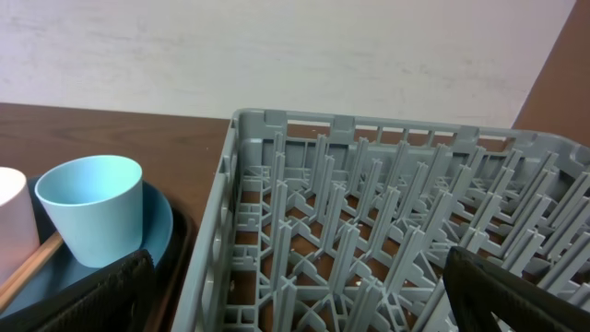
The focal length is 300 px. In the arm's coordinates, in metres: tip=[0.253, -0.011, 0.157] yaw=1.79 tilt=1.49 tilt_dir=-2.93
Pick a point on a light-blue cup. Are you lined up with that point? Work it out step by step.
Light-blue cup: pixel (88, 193)
Going straight down, the gripper lands: below the image
Offset right in the image ≈ -0.185 m
Offset up in the image ≈ 0.164 m
Image right, in the arm's axes = (cos(yaw), sin(yaw)) = (cos(1.79), sin(1.79)) = (-0.217, 0.976)
Image up, in the arm's axes = (-sin(yaw), cos(yaw)) = (-0.976, -0.217)
Move = offset right × image right + offset up × image up = -0.185 × (-0.217, 0.976) + 0.164 × (-0.976, -0.217) = (-0.120, -0.216) m
Target = tip + move = (0.253, -0.011) + (-0.120, -0.216) = (0.133, -0.227) m
Length of the move = √((-0.120)² + (-0.216)²) = 0.247 m
Lined up (within 0.02 m)? 0.247 ≥ 0.02, so no
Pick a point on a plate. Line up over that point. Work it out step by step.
Plate: pixel (62, 271)
Going straight down, the gripper lands: below the image
Offset right in the image ≈ -0.194 m
Offset up in the image ≈ 0.118 m
Image right, in the arm's axes = (cos(yaw), sin(yaw)) = (cos(1.79), sin(1.79)) = (-0.217, 0.976)
Image up, in the arm's axes = (-sin(yaw), cos(yaw)) = (-0.976, -0.217)
Move = offset right × image right + offset up × image up = -0.194 × (-0.217, 0.976) + 0.118 × (-0.976, -0.217) = (-0.073, -0.215) m
Target = tip + move = (0.253, -0.011) + (-0.073, -0.215) = (0.180, -0.226) m
Length of the move = √((-0.073)² + (-0.215)²) = 0.227 m
Lined up before the move (within 0.02 m)? 0.227 ≥ 0.02, so no
